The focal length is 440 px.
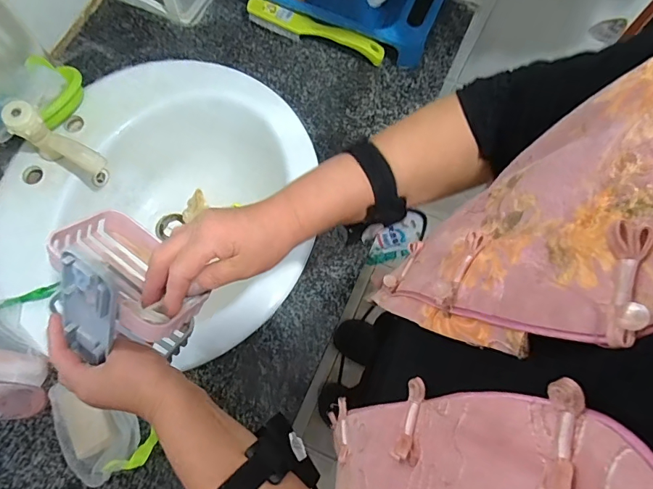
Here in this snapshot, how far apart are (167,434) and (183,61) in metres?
0.592

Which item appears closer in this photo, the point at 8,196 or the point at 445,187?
the point at 445,187

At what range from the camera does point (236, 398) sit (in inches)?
21.35

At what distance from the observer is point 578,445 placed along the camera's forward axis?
15.7 cm

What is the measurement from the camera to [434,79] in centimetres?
72.8

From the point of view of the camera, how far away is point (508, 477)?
16.8cm

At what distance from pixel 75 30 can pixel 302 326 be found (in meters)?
0.628

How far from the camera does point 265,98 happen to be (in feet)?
2.279

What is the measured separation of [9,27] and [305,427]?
3.703 feet

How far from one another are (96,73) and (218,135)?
0.219 metres

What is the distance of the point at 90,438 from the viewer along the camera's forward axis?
19.94 inches

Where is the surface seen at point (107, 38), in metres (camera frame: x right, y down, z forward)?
(-0.367, -0.345, 0.725)

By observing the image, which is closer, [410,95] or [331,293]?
[331,293]

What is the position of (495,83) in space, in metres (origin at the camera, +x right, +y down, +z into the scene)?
(0.138, -0.132, 0.373)

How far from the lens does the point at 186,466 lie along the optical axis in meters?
0.323

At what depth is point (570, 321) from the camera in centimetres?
18.0

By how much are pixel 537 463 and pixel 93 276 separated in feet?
0.962

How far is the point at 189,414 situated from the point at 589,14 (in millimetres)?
844

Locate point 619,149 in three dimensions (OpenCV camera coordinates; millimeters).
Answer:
(129, -42, 201)

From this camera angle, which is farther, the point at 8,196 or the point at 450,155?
the point at 8,196

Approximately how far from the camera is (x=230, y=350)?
0.564 metres

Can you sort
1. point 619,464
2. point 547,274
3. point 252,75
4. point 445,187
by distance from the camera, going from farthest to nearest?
point 252,75, point 445,187, point 547,274, point 619,464

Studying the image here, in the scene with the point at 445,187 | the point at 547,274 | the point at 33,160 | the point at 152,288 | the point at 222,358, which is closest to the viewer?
the point at 547,274
